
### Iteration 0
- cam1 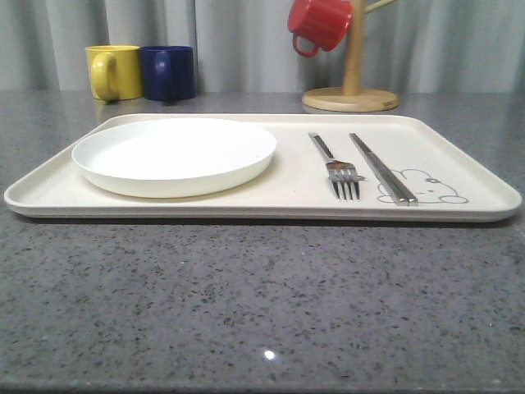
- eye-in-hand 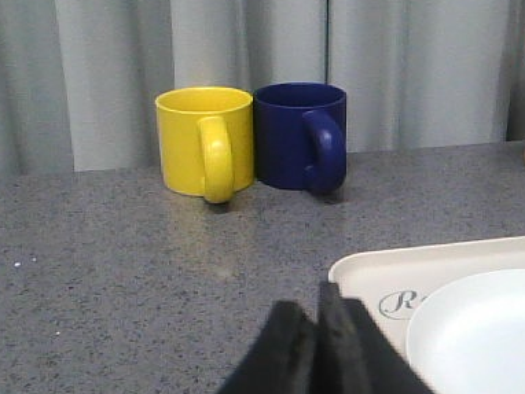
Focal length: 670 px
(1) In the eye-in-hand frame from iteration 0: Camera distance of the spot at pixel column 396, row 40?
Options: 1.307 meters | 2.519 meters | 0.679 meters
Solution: 0.679 meters
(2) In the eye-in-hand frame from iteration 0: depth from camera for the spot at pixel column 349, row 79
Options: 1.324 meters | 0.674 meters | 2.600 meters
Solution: 0.674 meters

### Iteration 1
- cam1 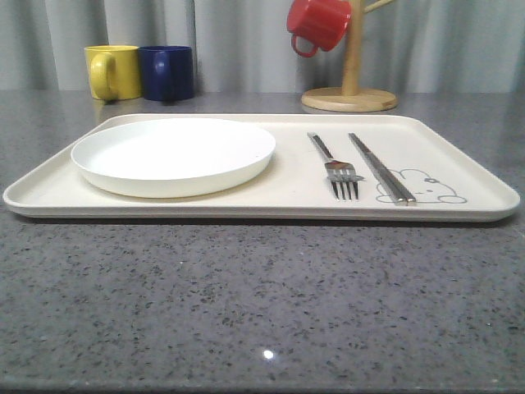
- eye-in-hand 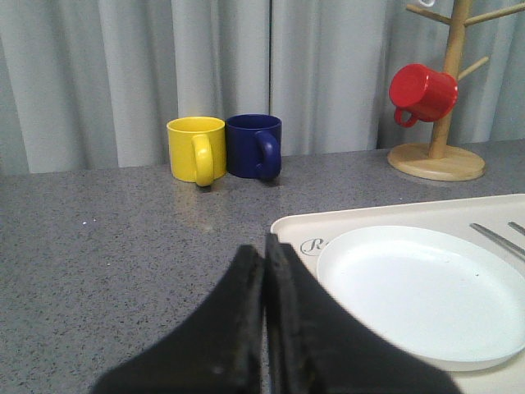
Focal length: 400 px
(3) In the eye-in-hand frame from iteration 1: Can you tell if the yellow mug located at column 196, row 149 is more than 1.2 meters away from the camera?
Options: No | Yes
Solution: No

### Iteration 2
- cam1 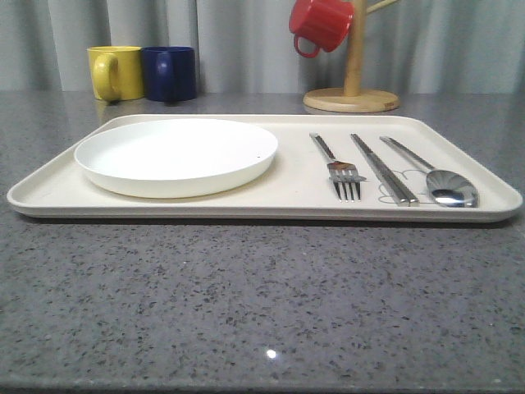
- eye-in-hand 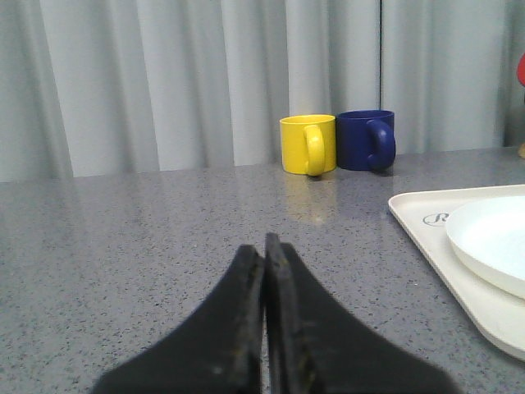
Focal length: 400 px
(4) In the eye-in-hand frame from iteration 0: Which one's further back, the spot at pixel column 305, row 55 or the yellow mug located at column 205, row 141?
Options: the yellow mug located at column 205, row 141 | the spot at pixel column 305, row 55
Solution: the spot at pixel column 305, row 55
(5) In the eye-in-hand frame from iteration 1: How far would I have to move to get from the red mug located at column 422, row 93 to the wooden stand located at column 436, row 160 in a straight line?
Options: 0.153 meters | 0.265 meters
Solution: 0.153 meters
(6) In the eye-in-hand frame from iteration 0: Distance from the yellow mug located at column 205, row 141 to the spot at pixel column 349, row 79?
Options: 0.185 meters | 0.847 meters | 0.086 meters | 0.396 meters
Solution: 0.185 meters
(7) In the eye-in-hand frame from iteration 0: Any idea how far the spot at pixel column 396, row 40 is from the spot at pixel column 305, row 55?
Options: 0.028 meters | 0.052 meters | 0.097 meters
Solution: 0.097 meters
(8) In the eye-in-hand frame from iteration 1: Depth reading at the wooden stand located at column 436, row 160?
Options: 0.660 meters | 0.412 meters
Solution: 0.660 meters
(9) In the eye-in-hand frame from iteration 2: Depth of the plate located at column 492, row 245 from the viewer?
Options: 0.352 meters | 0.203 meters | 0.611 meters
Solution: 0.352 meters
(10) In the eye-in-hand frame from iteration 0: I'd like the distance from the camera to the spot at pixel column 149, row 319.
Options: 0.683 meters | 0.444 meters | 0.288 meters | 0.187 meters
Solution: 0.444 meters
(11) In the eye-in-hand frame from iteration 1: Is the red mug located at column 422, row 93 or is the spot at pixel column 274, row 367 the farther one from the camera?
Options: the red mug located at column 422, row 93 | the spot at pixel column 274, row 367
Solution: the red mug located at column 422, row 93
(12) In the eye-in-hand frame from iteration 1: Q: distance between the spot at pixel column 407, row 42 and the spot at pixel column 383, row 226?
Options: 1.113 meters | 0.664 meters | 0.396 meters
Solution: 0.396 meters
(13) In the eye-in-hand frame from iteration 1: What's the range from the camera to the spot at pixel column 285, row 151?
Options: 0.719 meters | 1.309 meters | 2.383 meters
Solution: 0.719 meters
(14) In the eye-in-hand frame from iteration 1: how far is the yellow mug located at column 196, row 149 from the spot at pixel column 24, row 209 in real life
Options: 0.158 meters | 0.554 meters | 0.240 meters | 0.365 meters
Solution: 0.240 meters
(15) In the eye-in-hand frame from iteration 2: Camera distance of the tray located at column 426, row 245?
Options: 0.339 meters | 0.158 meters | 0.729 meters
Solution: 0.339 meters
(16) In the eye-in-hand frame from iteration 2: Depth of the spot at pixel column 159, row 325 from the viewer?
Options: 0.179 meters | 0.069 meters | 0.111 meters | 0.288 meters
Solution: 0.288 meters
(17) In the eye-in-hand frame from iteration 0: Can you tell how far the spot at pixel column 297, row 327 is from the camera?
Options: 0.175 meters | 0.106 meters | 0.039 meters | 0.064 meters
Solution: 0.106 meters
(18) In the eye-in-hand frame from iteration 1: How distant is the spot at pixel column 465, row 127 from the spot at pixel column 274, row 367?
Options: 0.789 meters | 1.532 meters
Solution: 0.789 meters
